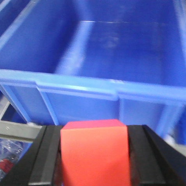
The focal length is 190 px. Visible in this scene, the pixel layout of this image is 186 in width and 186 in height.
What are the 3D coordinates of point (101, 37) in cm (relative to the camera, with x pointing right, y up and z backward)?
(2.9, 18.7, -63.4)

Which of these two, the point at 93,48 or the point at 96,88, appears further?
the point at 93,48

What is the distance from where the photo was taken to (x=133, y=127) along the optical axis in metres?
0.10

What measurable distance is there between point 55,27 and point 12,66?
233 mm

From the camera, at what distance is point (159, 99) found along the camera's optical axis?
270mm

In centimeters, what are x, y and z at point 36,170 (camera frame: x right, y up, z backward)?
(-2.3, -3.1, -7.8)

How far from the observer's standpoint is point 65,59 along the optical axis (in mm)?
586

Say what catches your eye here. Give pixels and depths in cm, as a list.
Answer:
- metal rail (1, 128): 47.4 cm
- red cube (95, 154): 9.6 cm

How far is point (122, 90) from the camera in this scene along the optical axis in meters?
0.27

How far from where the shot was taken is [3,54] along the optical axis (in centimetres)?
37.1

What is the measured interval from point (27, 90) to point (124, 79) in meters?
0.27

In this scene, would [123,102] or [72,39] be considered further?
[72,39]

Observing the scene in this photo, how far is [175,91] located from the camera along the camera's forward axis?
26.8 cm

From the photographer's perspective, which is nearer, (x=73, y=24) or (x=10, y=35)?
(x=10, y=35)

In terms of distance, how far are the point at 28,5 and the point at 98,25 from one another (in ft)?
0.94

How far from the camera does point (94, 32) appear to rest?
655mm

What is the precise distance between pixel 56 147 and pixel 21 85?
0.25 m

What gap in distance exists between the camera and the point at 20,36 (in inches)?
16.37
